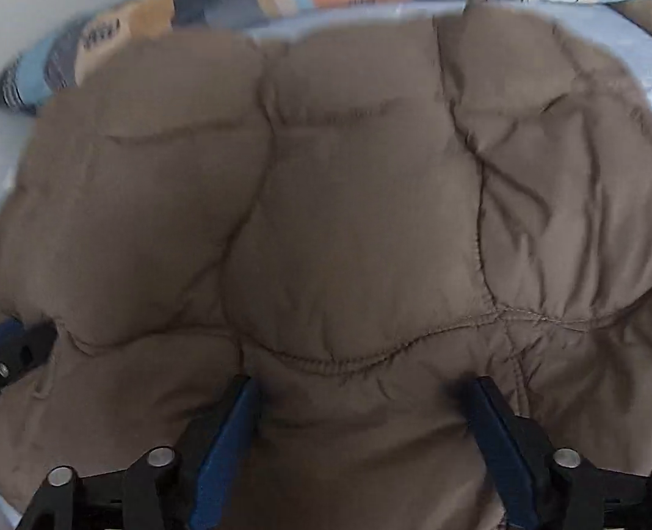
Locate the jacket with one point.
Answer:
(369,204)

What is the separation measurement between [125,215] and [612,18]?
2.298 ft

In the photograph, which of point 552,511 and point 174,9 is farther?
point 174,9

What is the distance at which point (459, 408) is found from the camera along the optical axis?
3.95 inches

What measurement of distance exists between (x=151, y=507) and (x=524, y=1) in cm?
69.0

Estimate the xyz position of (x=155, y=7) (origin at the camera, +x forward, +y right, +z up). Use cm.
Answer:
(56.4, -35.4, 51.5)

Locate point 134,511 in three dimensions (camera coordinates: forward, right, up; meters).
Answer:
(0.051, -0.037, -0.044)

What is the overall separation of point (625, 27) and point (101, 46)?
97.9 cm

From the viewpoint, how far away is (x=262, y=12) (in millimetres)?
544

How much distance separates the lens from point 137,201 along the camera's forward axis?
13.4 cm

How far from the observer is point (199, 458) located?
7.0cm

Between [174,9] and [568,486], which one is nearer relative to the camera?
[568,486]

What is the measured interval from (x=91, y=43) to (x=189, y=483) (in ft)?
2.906

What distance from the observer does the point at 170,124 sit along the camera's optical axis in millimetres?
145

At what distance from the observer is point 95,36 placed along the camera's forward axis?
584mm

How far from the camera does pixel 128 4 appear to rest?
596mm

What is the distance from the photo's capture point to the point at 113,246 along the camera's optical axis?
13.0cm

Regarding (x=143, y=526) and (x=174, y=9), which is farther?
(x=174, y=9)
